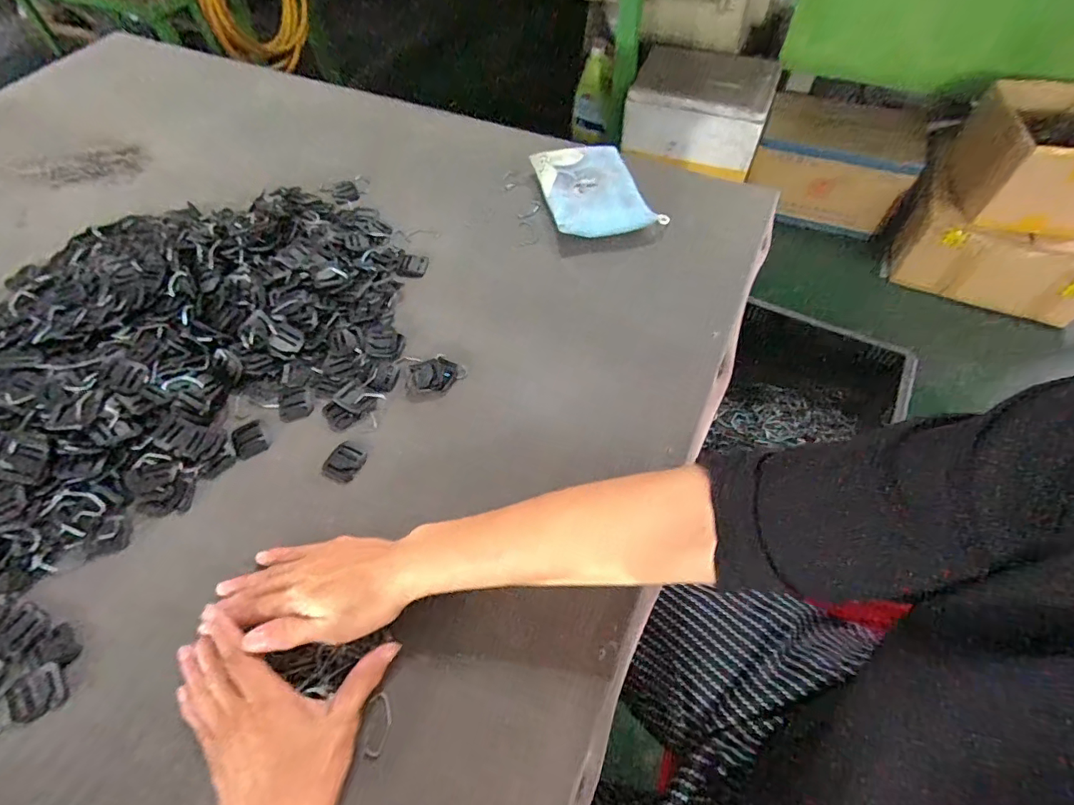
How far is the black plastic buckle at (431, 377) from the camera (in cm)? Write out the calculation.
Endpoints: (408, 372), (461, 372)
Actual span ≈ 5.3 cm
Apparent span = 461 − 408 = 53 px
Focal length ≈ 510 px
Depth = focal length × actual span ÷ apparent span = 510 × 5.3 ÷ 53 = 51.0 cm
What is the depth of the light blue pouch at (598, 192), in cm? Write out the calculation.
Endpoints: (529, 157), (669, 222)
Actual span ≈ 19.0 cm
Apparent span = √((669 − 529)² + (222 − 157)²) = 154 px
Depth = focal length × actual span ÷ apparent span = 510 × 19.0 ÷ 154 = 62.9 cm
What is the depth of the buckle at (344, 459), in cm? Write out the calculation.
Endpoints: (358, 444), (331, 480)
Actual span ≈ 4.0 cm
Apparent span = √((358 − 331)² + (480 − 444)²) = 45 px
Depth = focal length × actual span ÷ apparent span = 510 × 4.0 ÷ 45 = 45.3 cm
